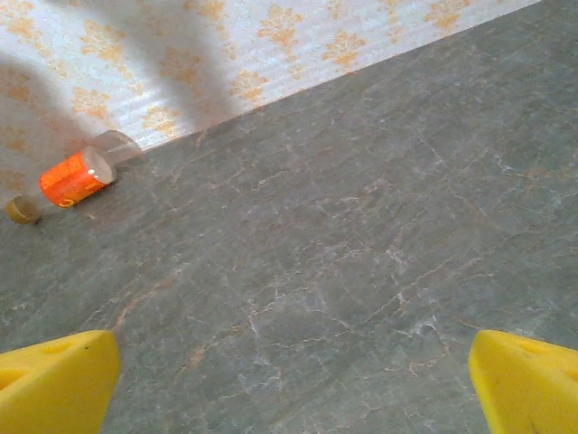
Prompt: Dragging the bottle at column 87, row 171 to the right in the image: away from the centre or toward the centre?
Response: Toward the centre

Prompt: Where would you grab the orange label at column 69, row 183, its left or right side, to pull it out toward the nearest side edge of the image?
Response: Left

